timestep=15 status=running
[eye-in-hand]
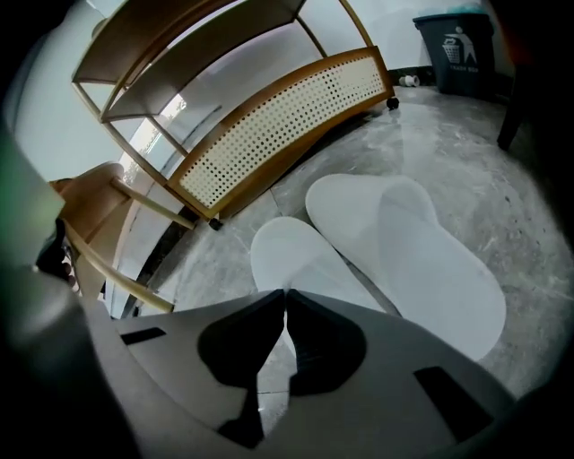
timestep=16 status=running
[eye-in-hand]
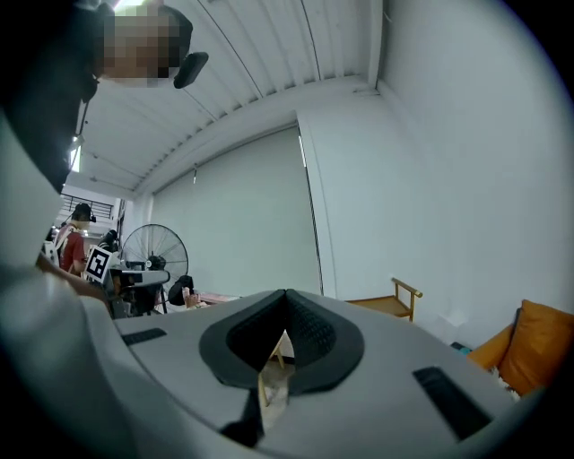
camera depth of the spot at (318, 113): 1.138 meters
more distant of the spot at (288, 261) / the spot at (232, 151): the spot at (232, 151)
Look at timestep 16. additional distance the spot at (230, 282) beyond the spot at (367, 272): 0.506 meters
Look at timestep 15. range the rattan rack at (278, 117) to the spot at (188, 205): 0.298 meters
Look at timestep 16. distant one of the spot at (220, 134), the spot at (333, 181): the spot at (220, 134)
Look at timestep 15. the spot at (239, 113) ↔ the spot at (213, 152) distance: 0.099 meters
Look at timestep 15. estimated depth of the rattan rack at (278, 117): 0.238 meters
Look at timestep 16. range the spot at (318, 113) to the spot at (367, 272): 1.546 meters
